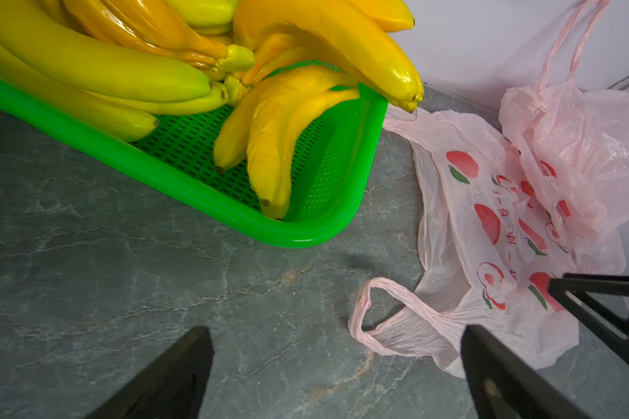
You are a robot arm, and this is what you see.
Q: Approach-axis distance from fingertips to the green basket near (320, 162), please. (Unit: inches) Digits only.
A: 9.5
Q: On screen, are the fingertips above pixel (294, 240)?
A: no
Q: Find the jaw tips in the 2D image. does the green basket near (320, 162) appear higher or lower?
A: higher
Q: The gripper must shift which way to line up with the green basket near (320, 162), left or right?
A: left
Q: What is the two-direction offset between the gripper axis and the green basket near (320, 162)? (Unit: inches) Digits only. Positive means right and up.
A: (-0.4, -1.0)
